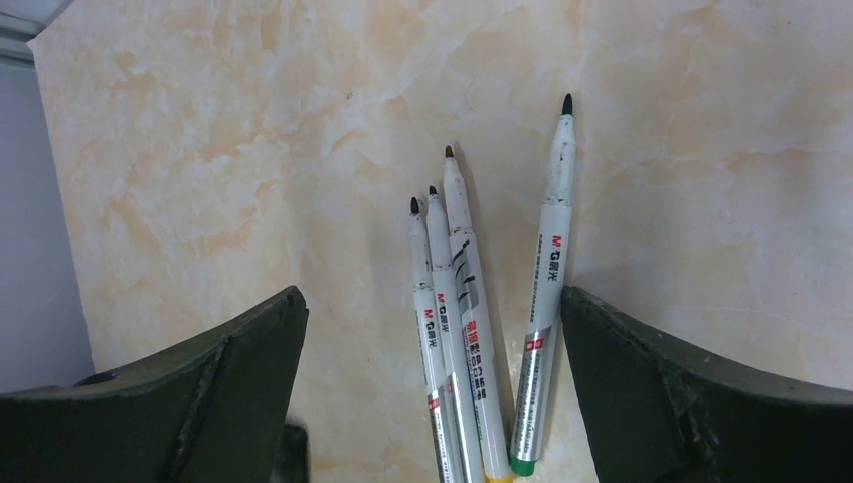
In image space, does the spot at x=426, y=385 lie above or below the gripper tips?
below
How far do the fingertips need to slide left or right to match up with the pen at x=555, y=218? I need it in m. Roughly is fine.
0.04 metres to the right
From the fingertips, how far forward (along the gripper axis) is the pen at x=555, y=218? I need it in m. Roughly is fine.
0.02 metres
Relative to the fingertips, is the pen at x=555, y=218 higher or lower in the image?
higher
